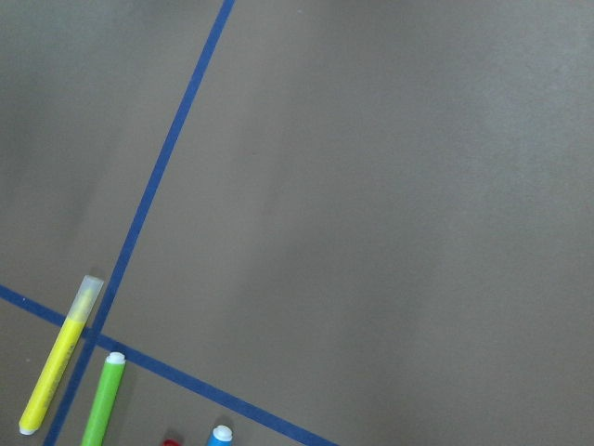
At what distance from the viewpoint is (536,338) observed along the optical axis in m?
0.296

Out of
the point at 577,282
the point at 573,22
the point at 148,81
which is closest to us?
the point at 577,282

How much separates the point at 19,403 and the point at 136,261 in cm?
15.6

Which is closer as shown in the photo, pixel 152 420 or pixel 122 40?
pixel 152 420

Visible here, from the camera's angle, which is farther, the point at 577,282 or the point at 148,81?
the point at 148,81

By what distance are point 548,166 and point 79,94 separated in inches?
15.64

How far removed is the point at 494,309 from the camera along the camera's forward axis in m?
0.304

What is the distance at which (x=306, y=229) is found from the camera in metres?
0.335

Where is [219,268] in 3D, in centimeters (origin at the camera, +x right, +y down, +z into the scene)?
(-6.2, 3.8, 34.3)

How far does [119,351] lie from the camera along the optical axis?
0.348 metres

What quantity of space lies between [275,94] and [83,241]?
207mm

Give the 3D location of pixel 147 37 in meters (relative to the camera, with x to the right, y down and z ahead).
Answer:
(-0.136, -0.166, 0.386)

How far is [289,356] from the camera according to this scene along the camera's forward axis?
32.4 cm

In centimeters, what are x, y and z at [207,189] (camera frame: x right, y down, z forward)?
(-7.5, -2.7, 35.5)

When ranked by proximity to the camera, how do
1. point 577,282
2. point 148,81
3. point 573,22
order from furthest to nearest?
1. point 148,81
2. point 573,22
3. point 577,282

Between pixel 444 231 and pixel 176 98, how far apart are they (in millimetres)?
248

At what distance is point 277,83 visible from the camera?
357mm

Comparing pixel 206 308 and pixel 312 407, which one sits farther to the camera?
pixel 206 308

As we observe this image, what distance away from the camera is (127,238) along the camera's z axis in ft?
1.185

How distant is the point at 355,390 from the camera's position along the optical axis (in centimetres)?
31.2

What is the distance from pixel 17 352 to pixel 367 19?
40.7 cm

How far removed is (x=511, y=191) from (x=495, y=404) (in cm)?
15.1

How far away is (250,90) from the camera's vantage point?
1.184ft
